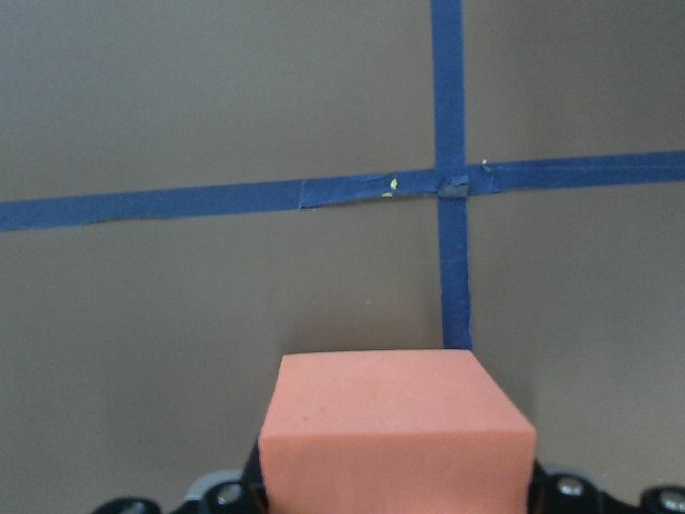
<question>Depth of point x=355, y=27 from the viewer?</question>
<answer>16.1 centimeters or so.</answer>
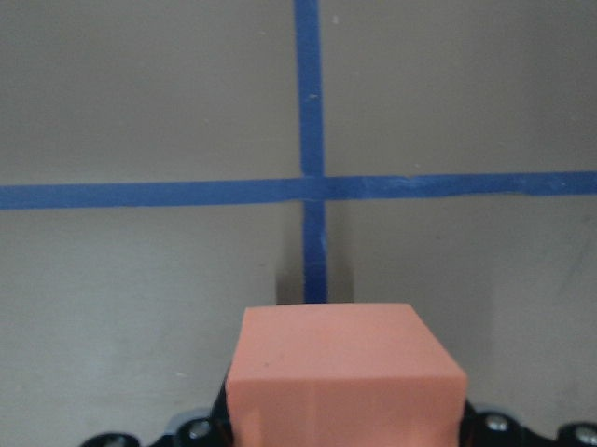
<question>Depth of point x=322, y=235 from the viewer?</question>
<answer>18.4 centimeters or so.</answer>
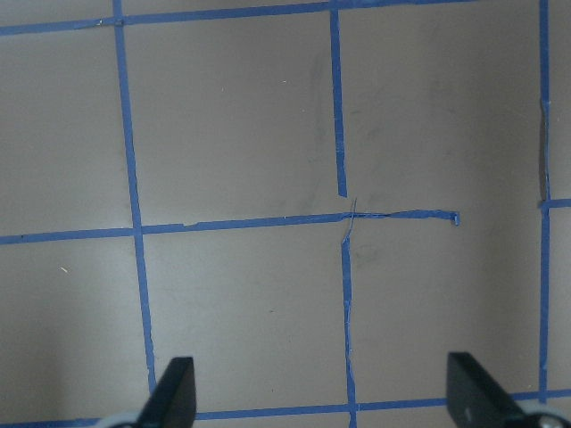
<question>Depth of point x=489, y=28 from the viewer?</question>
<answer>46.4 centimeters or so.</answer>
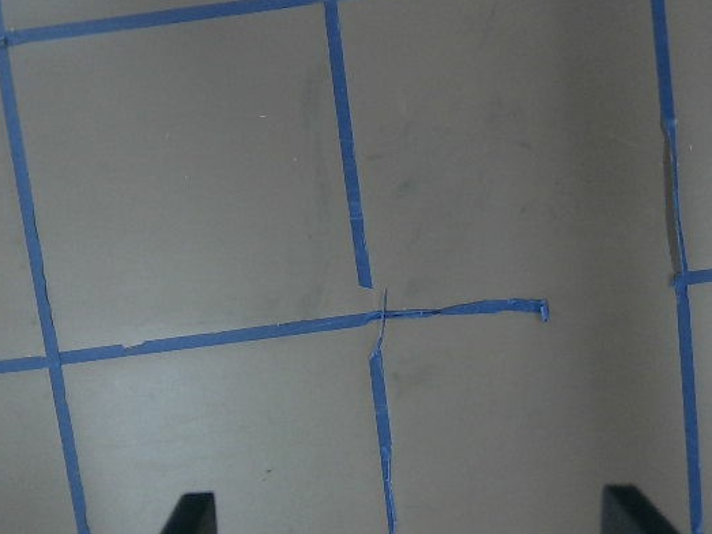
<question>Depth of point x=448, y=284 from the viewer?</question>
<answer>47.9 centimeters or so.</answer>
